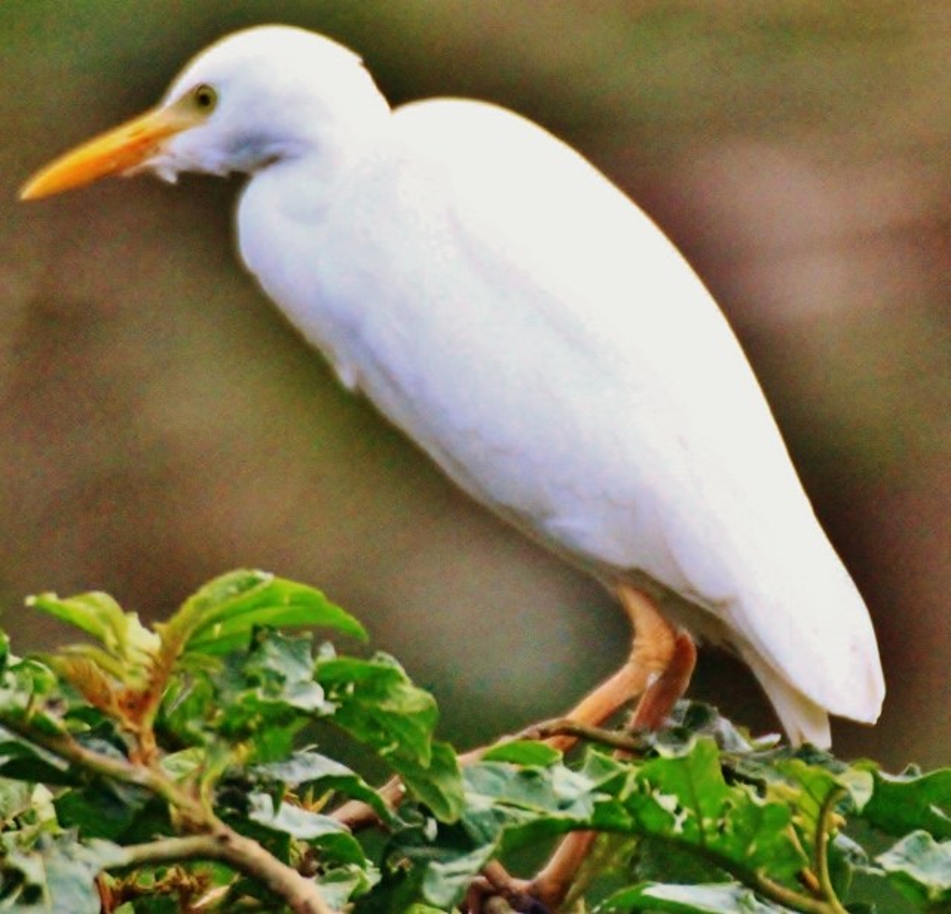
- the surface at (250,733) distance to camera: 1.32 m
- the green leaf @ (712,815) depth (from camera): 1.36 m
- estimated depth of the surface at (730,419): 1.97 m
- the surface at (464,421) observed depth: 2.04 m
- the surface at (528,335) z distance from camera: 2.02 m
